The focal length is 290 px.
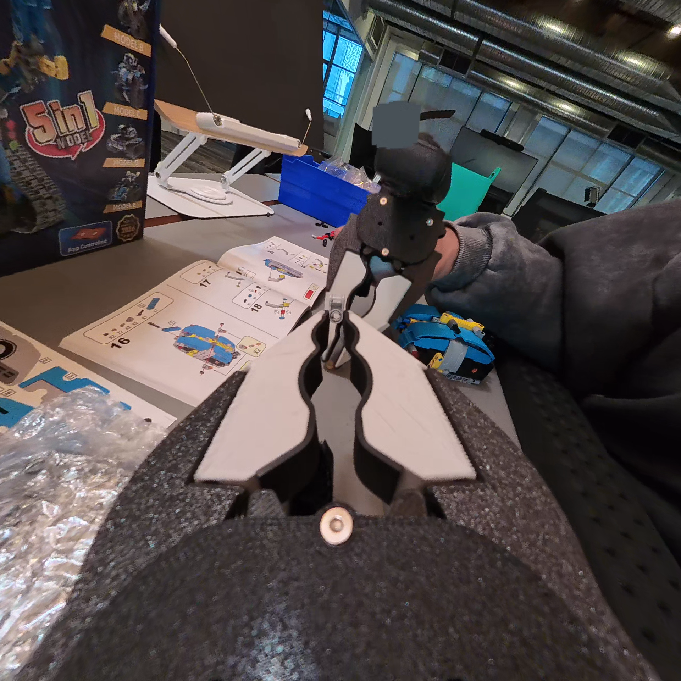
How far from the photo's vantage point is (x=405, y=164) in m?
0.164

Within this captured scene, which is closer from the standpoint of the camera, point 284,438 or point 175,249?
point 284,438

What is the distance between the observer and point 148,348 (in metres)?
0.216

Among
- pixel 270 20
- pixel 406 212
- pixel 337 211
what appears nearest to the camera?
pixel 406 212

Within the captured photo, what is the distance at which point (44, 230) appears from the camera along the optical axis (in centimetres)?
23.4

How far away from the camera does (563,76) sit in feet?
13.625

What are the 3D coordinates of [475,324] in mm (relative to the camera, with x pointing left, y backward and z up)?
(-154, -328, 19)

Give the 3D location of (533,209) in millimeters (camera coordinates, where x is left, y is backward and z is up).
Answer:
(-999, -1478, 678)

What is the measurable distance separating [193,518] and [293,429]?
0.027 metres

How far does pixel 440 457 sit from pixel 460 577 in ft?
0.081

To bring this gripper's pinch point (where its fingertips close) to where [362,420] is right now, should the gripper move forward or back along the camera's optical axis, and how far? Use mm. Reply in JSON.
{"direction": "back", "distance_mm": 75}

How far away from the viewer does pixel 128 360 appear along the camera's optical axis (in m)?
0.203

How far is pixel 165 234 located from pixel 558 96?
714.6 cm

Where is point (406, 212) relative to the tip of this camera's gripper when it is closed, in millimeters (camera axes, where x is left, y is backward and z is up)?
(-56, -90, 94)

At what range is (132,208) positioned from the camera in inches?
12.04

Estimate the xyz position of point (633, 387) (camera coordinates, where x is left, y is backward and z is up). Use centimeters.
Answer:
(-32.5, -31.7, -5.2)

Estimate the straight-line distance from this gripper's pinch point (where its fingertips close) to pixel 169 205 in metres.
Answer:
0.435

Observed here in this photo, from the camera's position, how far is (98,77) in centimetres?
21.6

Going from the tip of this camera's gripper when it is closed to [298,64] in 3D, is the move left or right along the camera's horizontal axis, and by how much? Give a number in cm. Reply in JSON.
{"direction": "left", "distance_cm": 7.4}

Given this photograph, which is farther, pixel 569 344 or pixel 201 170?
pixel 201 170

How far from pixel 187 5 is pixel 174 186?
236mm

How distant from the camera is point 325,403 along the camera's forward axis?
0.787ft

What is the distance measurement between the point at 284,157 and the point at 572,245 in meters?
0.572

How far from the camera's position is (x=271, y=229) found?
0.526 metres

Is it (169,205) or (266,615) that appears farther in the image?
(169,205)

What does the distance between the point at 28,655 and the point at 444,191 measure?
276mm

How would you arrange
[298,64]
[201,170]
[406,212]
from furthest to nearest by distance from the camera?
[201,170]
[298,64]
[406,212]
